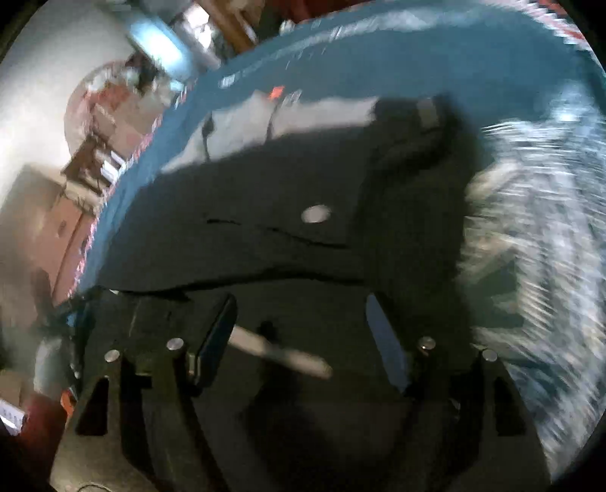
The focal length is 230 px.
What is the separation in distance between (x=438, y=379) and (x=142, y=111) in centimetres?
203.5

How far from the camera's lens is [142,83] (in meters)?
1.320

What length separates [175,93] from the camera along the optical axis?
1507 millimetres

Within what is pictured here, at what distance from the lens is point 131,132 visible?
1.224 meters

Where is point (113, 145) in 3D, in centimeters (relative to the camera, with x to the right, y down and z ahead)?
(-140.6, -76.9, 123.3)

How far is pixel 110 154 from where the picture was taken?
4.097 feet

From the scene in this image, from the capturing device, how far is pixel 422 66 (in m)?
0.227

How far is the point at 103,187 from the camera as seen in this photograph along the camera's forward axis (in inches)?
50.18

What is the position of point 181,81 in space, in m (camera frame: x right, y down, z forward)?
(-1.106, -1.564, 1.600)

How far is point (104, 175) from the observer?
125.7cm

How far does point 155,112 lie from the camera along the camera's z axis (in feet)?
4.471
